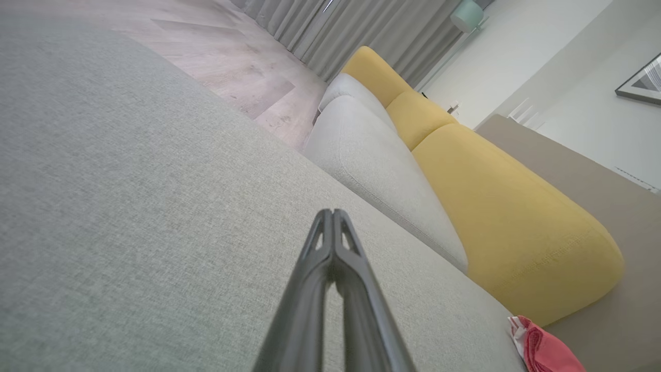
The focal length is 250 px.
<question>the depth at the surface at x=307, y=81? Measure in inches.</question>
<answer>About 104.3 inches.</answer>
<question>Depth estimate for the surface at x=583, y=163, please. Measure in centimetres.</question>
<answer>About 101.4 centimetres.</answer>
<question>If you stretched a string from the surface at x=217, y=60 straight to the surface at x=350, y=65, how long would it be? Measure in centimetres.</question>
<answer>About 155.0 centimetres.</answer>
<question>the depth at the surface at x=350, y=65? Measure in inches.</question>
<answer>About 102.0 inches.</answer>
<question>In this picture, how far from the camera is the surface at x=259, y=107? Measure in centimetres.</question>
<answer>About 136.7 centimetres.</answer>
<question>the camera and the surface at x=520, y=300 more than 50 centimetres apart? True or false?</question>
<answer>True.</answer>
